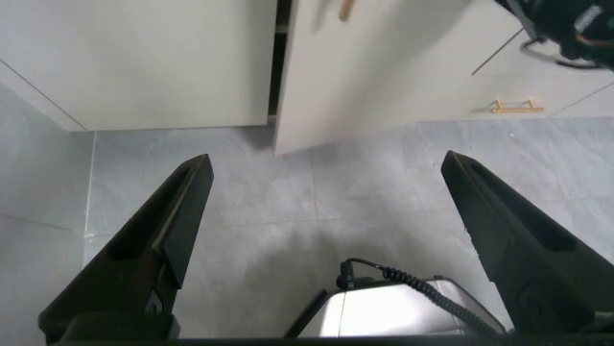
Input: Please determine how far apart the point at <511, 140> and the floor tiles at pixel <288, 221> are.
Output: Close to 777 millimeters.
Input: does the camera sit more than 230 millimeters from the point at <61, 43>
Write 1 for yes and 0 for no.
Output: 1
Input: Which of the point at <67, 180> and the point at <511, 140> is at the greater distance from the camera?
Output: I'd go with the point at <511, 140>.
